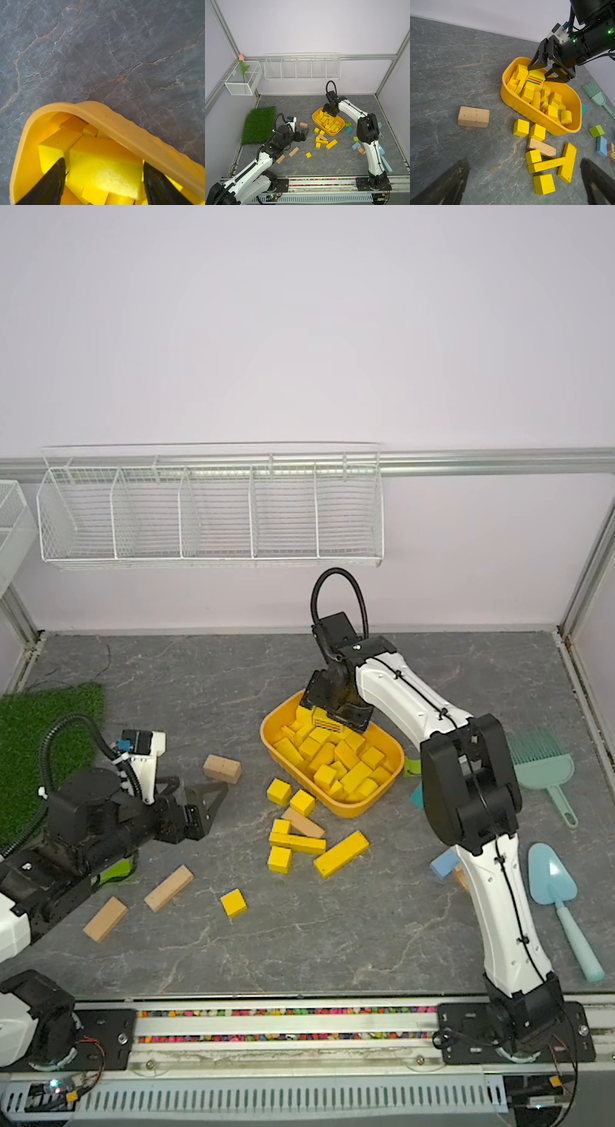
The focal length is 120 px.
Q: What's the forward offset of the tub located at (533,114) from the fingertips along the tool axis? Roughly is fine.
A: Around 18cm to go.
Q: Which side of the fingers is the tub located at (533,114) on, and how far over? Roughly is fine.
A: Should be 3cm to the right.
